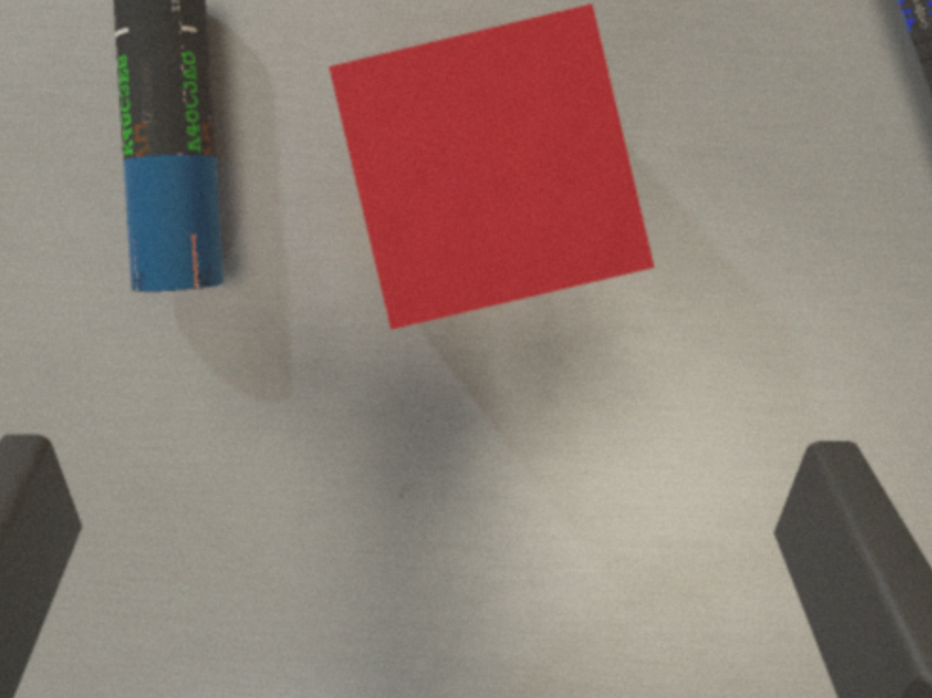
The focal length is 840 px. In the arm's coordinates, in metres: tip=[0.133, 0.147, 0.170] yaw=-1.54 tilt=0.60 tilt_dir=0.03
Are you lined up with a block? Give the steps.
Block: pixel (492, 167)
Spot straight below the gripper: (429, 364)
Offset right in the image ≈ 0.011 m
Offset up in the image ≈ 0.046 m
Image right, in the arm's axes = (cos(yaw), sin(yaw)) = (cos(-1.54), sin(-1.54)) = (0.031, -1.000)
Image up, in the arm's axes = (-sin(yaw), cos(yaw)) = (1.000, 0.031)
Move = offset right × image right + offset up × image up = 0.011 × (0.031, -1.000) + 0.046 × (1.000, 0.031) = (0.046, -0.010) m
Goal = tip + move = (0.133, 0.147) + (0.046, -0.010) = (0.179, 0.137) m
Length of the move = √(0.046² + (-0.010)²) = 0.047 m
Lined up (within 0.02 m)? 0.047 ≥ 0.02, so no
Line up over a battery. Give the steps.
Battery: pixel (167, 135)
Spot straight below the gripper: (429, 364)
Offset right in the image ≈ -0.058 m
Offset up in the image ≈ 0.055 m
Image right, in the arm's axes = (cos(yaw), sin(yaw)) = (cos(-1.54), sin(-1.54)) = (0.031, -1.000)
Image up, in the arm's axes = (-sin(yaw), cos(yaw)) = (1.000, 0.031)
Move = offset right × image right + offset up × image up = -0.058 × (0.031, -1.000) + 0.055 × (1.000, 0.031) = (0.053, 0.060) m
Goal = tip + move = (0.133, 0.147) + (0.053, 0.060) = (0.186, 0.207) m
Length of the move = √(0.053² + 0.060²) = 0.080 m
Lined up before the move (within 0.02 m)? 0.080 ≥ 0.02, so no
